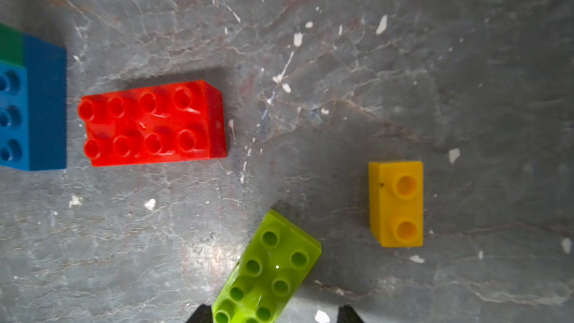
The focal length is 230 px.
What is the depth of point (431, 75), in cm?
9.4
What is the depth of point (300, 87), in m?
0.104
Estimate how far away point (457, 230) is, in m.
0.100
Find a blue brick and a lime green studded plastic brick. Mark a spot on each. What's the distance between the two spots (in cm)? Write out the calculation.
Blue brick: pixel (18, 112), depth ≈ 11.2 cm
Lime green studded plastic brick: pixel (281, 254), depth ≈ 10.6 cm
Offset in the image plane ≈ 14.5 cm
Depth offset = 11.2 − 10.6 = 0.6 cm
Distance = √(offset in the image plane² + depth offset²) = √(14.5² + 0.6²) = 14.5 cm
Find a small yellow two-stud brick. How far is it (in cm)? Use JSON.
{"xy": [396, 183], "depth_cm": 8.3}
